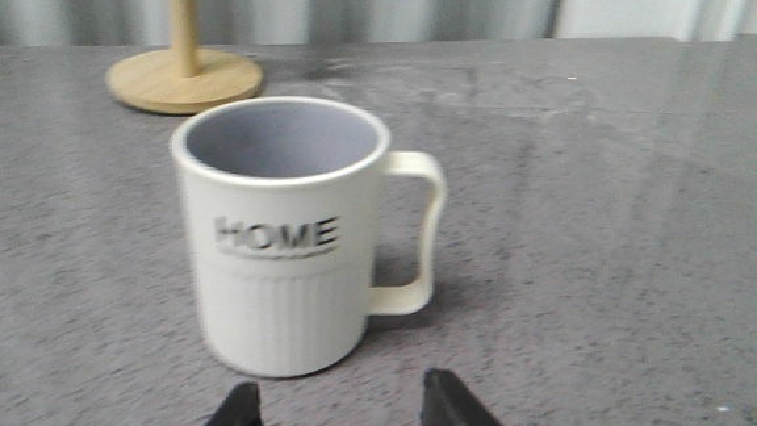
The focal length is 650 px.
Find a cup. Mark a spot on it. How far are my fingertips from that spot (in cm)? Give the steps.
Where the fingertips would meet: pixel (349, 424), depth ≈ 11.7 cm
Cup: pixel (281, 301), depth ≈ 25.5 cm
Ahead = object depth − fingertip depth = 25.5 − 11.7 = 13.8 cm
Right of the fingertips ≈ -2.3 cm
Down from the fingertips ≈ -1.0 cm
Straight-line distance = √(ahead² + right² + down²) = √(13.8² + (-2.3)² + (-1.0)²) = 14.0 cm
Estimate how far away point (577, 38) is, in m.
0.719
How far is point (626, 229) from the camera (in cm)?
39.0
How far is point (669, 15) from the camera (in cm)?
71.0
